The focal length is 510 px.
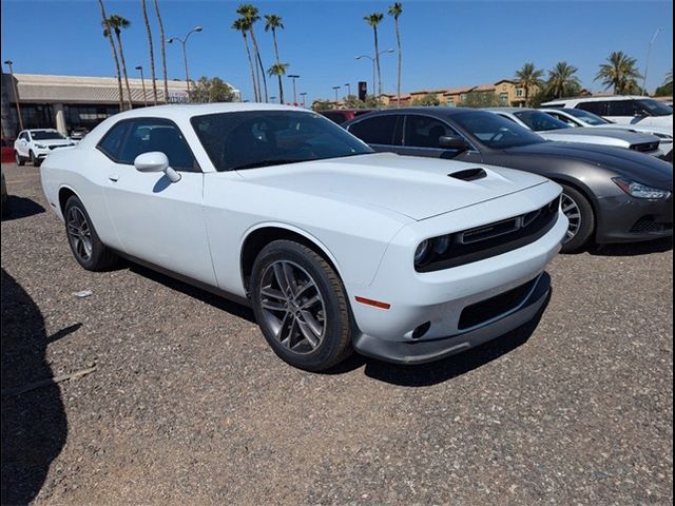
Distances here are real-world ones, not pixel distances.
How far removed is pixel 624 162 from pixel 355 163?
122 inches

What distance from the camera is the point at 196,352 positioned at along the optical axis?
3336mm

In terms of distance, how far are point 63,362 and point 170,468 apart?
141 cm

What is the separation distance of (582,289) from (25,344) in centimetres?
419

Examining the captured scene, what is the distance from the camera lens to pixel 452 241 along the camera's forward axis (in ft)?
8.32

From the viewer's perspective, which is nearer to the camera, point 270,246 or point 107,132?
point 270,246

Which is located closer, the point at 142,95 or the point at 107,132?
the point at 107,132

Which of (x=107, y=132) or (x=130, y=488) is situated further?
(x=107, y=132)

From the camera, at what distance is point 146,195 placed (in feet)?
12.3

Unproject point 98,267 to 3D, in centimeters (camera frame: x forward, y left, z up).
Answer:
(488, 227, -14)

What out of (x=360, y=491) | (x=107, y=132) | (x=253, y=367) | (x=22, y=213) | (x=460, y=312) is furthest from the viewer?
(x=22, y=213)

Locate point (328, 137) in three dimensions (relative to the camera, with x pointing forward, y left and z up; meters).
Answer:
(4.15, 0.07, 0.93)

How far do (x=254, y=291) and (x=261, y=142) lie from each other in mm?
1159

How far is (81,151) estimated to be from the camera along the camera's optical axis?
4836mm

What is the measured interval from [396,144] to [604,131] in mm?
3903

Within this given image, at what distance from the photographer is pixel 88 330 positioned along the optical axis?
3.73m

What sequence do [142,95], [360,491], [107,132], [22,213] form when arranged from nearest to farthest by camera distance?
[360,491]
[107,132]
[22,213]
[142,95]

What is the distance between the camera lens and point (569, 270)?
15.2 ft

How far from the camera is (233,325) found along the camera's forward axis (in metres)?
3.70

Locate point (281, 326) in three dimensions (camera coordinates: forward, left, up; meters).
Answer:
(3.13, 0.34, -0.45)

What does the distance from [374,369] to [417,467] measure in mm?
872

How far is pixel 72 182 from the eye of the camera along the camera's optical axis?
476 centimetres

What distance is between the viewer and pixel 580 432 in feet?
7.95
